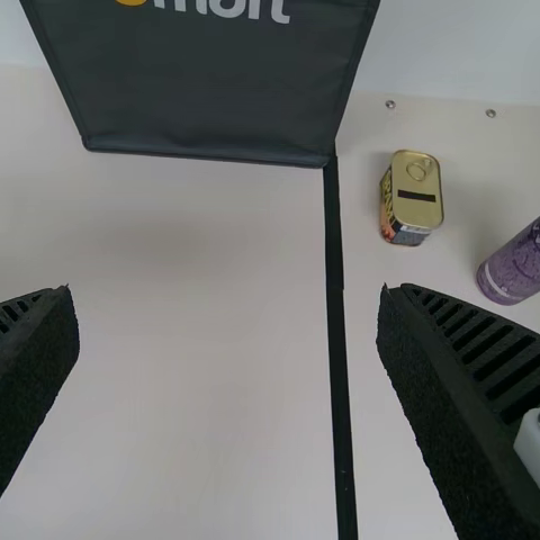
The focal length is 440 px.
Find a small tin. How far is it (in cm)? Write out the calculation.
Position in the image: (412, 205)
Opposite edges: (411, 151), (411, 245)
Size in the image = 245 - 151 = 94 px
Real size: about 10.9 cm
Distance from the camera = focal length * real size / size in the image = 440 * 10.9 / 94 = 51.0 cm
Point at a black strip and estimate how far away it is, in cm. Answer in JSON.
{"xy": [332, 208], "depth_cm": 51.9}
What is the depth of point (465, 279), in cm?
49.3
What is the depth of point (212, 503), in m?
0.381
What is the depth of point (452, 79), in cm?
58.7
